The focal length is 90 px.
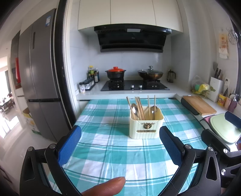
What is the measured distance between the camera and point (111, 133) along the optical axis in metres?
0.502

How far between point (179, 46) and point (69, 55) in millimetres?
1327

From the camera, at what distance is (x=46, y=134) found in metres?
1.154

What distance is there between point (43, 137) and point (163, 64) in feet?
8.168

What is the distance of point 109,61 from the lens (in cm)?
129.4

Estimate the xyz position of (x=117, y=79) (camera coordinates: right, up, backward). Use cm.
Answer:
(-2.3, 24.1, -109.8)

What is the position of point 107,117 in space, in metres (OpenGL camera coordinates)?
(-0.086, -0.122, -0.644)

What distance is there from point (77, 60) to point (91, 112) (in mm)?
615

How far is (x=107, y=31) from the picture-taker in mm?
848

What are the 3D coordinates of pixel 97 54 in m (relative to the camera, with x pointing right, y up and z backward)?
(-0.334, 0.683, -1.244)

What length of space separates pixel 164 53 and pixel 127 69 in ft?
2.093

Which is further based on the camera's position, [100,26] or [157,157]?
[100,26]

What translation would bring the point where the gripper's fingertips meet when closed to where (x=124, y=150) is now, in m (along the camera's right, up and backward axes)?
(0.024, -0.203, -0.259)

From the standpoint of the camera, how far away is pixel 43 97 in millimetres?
851

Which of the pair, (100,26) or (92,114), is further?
(100,26)

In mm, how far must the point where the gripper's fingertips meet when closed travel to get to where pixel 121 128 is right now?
427

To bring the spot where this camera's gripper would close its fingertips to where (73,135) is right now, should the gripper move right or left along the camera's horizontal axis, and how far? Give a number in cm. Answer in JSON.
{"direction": "left", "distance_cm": 5.2}

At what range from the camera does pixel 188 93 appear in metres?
0.826

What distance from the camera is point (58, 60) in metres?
0.663

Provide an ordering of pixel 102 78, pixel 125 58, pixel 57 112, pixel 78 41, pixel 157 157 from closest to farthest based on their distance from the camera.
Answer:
pixel 157 157, pixel 78 41, pixel 57 112, pixel 125 58, pixel 102 78

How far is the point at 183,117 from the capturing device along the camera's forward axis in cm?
56.5

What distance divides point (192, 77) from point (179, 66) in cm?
28.2

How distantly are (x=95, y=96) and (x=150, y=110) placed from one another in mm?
578

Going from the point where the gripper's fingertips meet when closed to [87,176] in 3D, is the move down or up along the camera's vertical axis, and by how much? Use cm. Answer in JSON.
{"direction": "down", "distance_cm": 26.9}

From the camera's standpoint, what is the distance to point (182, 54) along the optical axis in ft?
2.950

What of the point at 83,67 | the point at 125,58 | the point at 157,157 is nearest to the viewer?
the point at 157,157

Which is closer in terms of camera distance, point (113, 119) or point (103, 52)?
point (113, 119)
